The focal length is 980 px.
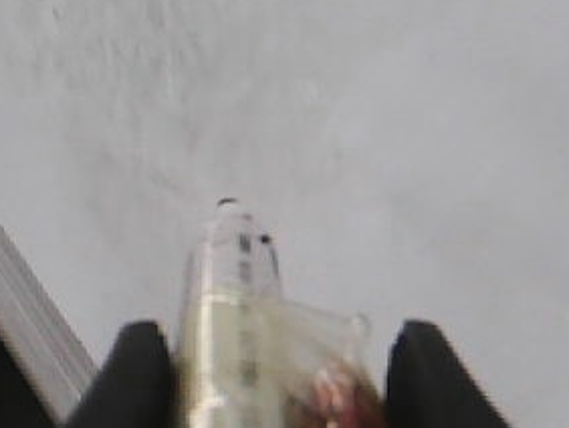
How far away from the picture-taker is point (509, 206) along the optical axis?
0.837ft

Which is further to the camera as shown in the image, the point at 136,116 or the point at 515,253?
the point at 136,116

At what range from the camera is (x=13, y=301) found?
31.7 centimetres

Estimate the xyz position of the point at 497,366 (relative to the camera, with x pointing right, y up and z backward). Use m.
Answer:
(0.053, -0.037, -0.251)

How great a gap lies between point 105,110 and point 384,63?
0.096m

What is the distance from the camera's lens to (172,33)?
0.310 meters

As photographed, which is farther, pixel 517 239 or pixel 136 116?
pixel 136 116

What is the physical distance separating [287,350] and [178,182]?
0.188 meters

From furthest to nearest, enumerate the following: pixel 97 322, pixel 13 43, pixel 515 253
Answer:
pixel 13 43, pixel 97 322, pixel 515 253

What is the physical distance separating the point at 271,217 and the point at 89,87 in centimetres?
8.2

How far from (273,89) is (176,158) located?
38mm

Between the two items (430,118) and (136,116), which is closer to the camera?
(430,118)

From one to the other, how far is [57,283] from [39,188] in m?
0.033

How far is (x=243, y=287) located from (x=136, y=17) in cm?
20.5

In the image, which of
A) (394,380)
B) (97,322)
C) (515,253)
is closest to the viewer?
(394,380)

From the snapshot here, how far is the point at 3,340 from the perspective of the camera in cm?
31.5

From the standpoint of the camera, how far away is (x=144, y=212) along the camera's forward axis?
30.4 centimetres

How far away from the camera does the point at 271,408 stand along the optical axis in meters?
0.104

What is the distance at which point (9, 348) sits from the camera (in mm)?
312

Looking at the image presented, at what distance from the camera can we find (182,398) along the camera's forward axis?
106 millimetres

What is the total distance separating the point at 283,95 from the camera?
0.289 meters

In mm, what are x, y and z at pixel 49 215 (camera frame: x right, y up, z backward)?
(-76, 0, -320)

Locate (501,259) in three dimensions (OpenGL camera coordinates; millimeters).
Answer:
(55, -11, -254)
